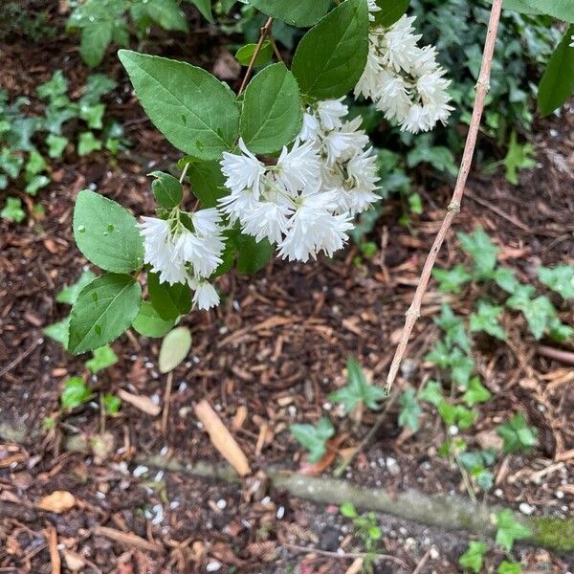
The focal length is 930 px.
Operator: Estimate how far the spot at column 347, row 166 lies from the twig at column 345, row 554 in the physical scene. Answer in a sentence.
Robot: The distance of the twig at column 345, row 554 from the spot at column 347, row 166 is about 444 millimeters.
Operator: What's nearer the camera in this picture, the white flower cluster at column 304, row 185 or the twig at column 345, row 554? Answer in a sentence.
Robot: Checking the white flower cluster at column 304, row 185 against the twig at column 345, row 554, the one with less depth is the white flower cluster.
Operator: Next, the distance between the deutzia flower at column 405, row 77 and the branch at column 256, row 53. Answer in a sentence.
Robot: The deutzia flower at column 405, row 77 and the branch at column 256, row 53 sit about 72 millimeters from each other.
Operator: depth of the green leaf at column 185, row 103
Answer in a sentence.
Robot: In camera coordinates, the green leaf at column 185, row 103 has a depth of 414 millimeters.
Operator: camera to the branch at column 256, row 53 distance pls
Answer in a sentence.
Robot: The branch at column 256, row 53 lies at roughly 446 millimeters from the camera.
Operator: Do you think the wood chip at column 222, row 438 or the deutzia flower at column 405, row 77 is closer to the camera? Answer in a sentence.
Robot: Weighing the wood chip at column 222, row 438 against the deutzia flower at column 405, row 77 for camera distance, the nearer is the deutzia flower.
Operator: From where this photo was taken, how far away is the spot at column 13, row 194? Answer in a sentence.
Robot: The image puts the spot at column 13, row 194 at a depth of 937 millimeters.
Operator: What is the Euclidean distance between the green leaf at column 185, row 103 and the white flower cluster at column 304, row 185? Answer in a sentence.
Robot: The vector from the green leaf at column 185, row 103 to the white flower cluster at column 304, row 185 has a length of 64 millimeters.
